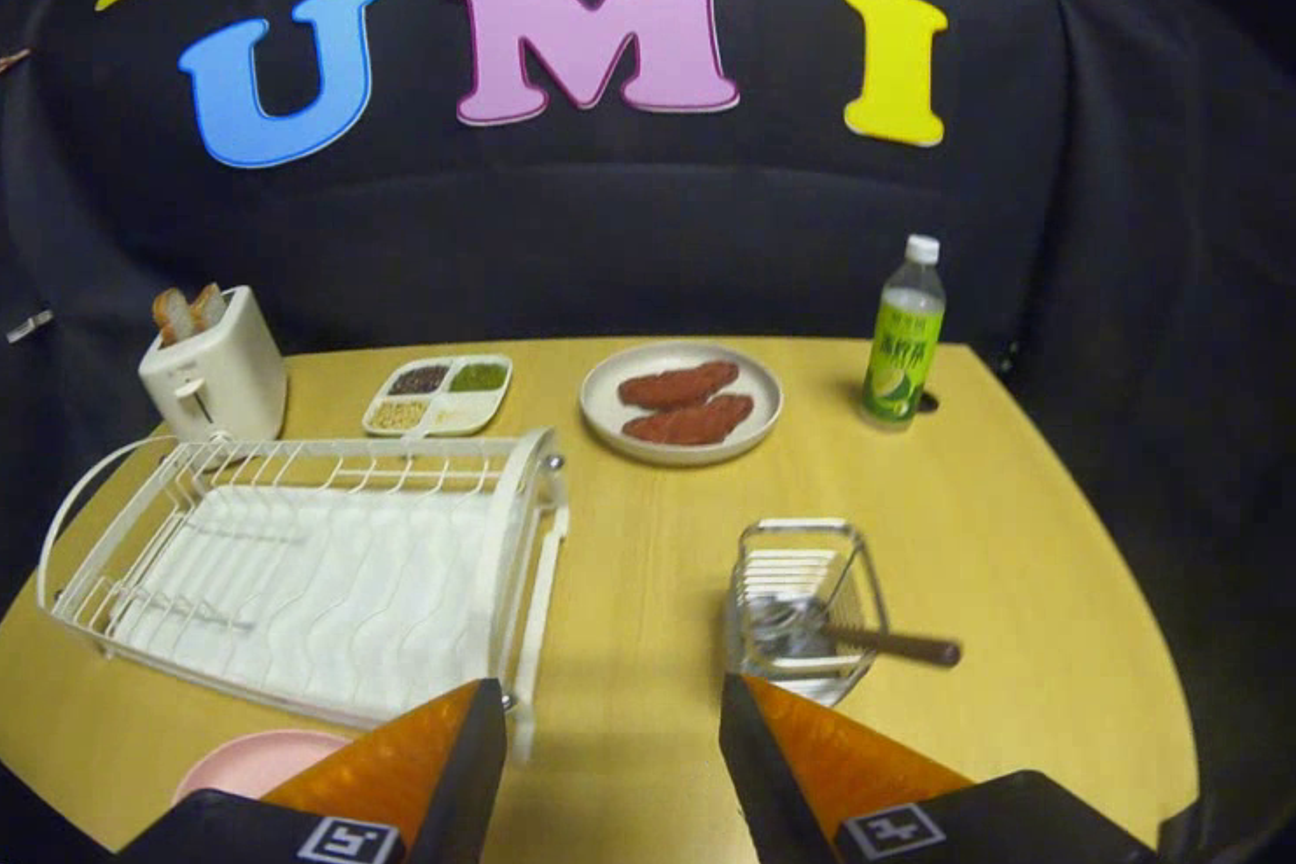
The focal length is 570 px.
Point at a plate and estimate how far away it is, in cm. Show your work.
Position in the image: (654, 357)
Edge pixels: (581, 404), (780, 404)
Apparent size = 780 - 581 = 199 px
True size ≈ 20.2 cm
Distance from the camera = focal length × true size / apparent size = 570 × 20.2 / 199 = 57.9 cm
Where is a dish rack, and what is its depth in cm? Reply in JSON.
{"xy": [312, 572], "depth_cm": 40.6}
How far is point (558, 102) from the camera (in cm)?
56.6
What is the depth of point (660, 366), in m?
0.629
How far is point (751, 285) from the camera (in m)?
0.743
